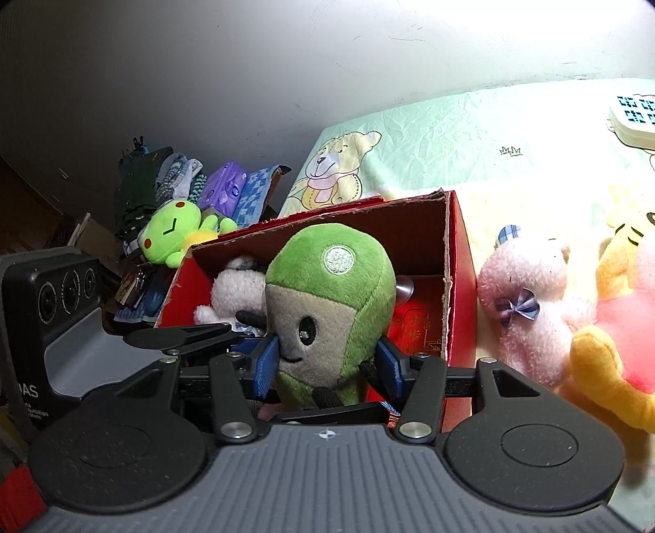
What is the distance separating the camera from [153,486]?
36 millimetres

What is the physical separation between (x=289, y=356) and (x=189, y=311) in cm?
24.4

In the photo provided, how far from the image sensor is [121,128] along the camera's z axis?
30.55 inches

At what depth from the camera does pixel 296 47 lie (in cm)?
47.5

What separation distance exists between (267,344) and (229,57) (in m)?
0.651

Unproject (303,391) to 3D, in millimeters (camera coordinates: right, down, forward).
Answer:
(-12, 56, 128)

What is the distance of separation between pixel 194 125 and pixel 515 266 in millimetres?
825

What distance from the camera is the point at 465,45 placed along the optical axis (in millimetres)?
380

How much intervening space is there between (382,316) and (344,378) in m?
0.031

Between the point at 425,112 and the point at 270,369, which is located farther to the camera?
the point at 425,112

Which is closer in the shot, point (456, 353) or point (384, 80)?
point (456, 353)

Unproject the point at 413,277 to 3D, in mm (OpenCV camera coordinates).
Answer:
(74, 9, 263)

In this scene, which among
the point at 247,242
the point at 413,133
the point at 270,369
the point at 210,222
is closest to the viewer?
the point at 270,369

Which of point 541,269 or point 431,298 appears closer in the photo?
point 541,269

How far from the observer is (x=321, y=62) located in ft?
1.626

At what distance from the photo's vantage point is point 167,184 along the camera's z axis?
651 mm

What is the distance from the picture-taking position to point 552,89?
0.344m

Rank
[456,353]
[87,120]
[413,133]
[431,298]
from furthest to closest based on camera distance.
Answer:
[87,120] → [413,133] → [431,298] → [456,353]

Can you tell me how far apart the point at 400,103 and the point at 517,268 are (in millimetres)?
473

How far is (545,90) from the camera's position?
1.154 ft

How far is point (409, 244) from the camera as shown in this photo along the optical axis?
0.770 ft

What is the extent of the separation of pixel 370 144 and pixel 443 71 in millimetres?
202

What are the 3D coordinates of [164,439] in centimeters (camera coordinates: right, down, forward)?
(-3.4, 3.6, 4.9)
